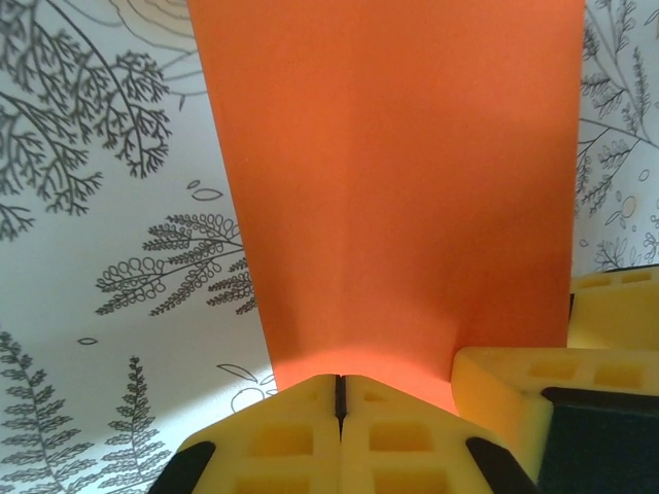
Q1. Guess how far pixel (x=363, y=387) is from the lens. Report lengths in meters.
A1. Estimated at 0.08 meters.

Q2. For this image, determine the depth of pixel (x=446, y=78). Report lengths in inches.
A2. It's roughly 4 inches from the lens.

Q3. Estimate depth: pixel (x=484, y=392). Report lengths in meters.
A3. I'd say 0.09 meters.

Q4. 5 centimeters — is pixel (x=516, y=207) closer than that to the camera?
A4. no

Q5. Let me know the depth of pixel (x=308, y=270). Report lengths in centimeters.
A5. That's 10 centimeters.

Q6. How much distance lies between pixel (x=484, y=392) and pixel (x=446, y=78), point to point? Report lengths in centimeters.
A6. It comes to 8 centimeters.

